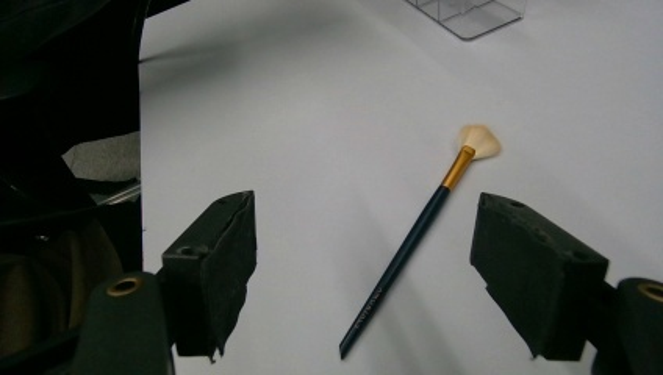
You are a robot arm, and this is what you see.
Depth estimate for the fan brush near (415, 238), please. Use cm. 18 centimetres
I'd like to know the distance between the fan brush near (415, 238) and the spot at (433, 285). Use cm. 3 centimetres
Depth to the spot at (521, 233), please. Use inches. 3 inches
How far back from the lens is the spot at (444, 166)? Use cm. 21 centimetres
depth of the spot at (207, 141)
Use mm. 292 millimetres
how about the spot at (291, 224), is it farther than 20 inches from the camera no
